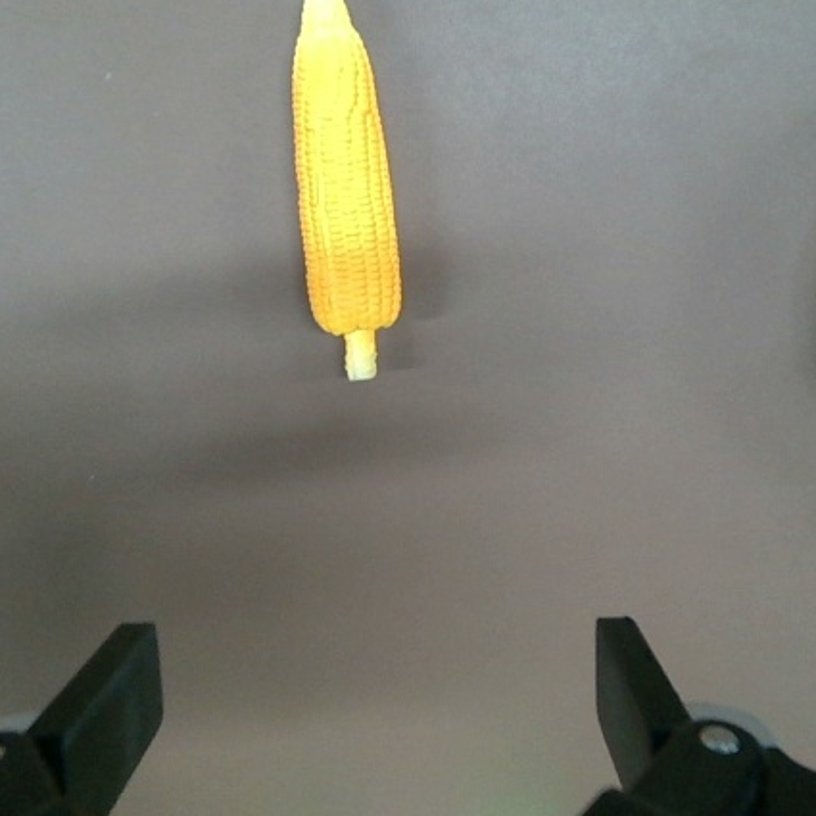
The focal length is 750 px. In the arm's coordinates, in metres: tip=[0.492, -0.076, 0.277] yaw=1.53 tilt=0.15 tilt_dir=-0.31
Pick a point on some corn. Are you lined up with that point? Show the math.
Corn: pixel (350, 235)
Spot straight below the gripper: (425, 334)
Gap right in the picture ≈ -0.037 m
Gap up in the picture ≈ 0.062 m
Picture right, in the arm's axes = (cos(yaw), sin(yaw)) = (cos(1.53), sin(1.53)) = (0.041, 0.999)
Picture up, in the arm's axes = (-sin(yaw), cos(yaw)) = (-0.999, 0.041)
Move = gap right * picture right + gap up * picture up = -0.037 * (0.041, 0.999) + 0.062 * (-0.999, 0.041) = (-0.063, -0.034) m
New position = tip + move = (0.492, -0.076) + (-0.063, -0.034) = (0.429, -0.110) m
Length of the move = sqrt((-0.063)^2 + (-0.034)^2) = 0.072 m
Lined up (within 0.02 m)? 0.072 >= 0.02, so no
